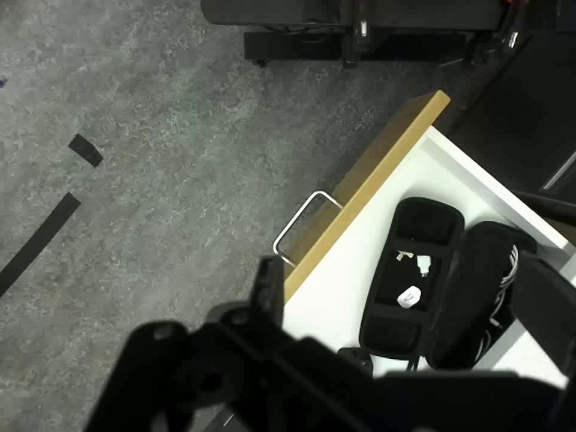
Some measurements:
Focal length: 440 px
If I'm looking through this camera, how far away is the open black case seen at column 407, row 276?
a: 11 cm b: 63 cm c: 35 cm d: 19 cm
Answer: b
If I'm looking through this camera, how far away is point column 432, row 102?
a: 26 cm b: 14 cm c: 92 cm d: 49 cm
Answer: d
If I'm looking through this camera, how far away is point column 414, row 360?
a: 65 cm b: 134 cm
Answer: a
